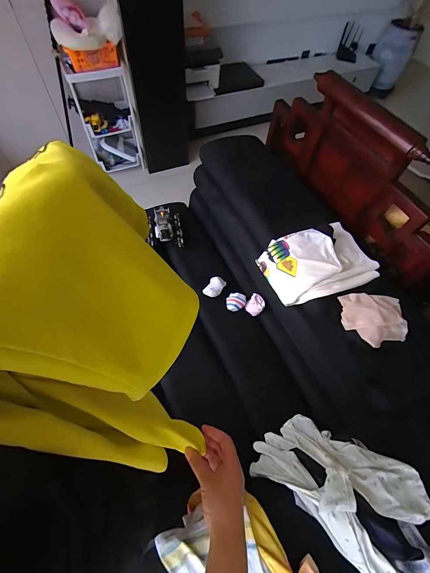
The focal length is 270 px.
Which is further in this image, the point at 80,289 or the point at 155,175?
the point at 155,175

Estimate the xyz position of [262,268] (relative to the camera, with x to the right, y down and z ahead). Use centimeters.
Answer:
(17.8, -6.6, 100.2)

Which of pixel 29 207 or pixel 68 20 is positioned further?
pixel 68 20

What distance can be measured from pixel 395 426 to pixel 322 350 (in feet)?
0.872

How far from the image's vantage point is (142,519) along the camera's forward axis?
0.408m

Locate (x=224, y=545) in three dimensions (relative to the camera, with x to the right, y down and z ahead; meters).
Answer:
(0.012, 0.324, 0.336)

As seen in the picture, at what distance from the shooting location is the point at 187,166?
6.596ft

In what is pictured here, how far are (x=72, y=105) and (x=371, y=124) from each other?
1496 mm

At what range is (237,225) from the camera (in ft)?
4.036

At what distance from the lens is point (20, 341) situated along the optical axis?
14.4 cm

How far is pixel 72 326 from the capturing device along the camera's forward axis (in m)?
0.169

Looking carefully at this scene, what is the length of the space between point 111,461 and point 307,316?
74.1 cm

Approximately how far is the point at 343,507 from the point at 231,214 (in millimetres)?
1062

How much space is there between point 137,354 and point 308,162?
1.159 metres

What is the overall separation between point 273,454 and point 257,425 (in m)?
0.269

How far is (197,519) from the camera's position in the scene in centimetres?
59.4

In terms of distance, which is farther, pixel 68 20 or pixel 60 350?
pixel 68 20

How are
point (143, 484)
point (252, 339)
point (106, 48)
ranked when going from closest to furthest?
point (143, 484)
point (252, 339)
point (106, 48)

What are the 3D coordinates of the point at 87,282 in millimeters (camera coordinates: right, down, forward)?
(-88, -3, 185)

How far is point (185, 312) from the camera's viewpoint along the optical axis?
0.250 metres

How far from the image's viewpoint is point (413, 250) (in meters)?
0.857

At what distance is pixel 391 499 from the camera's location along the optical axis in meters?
0.576

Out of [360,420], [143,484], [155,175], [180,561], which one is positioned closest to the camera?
[143,484]
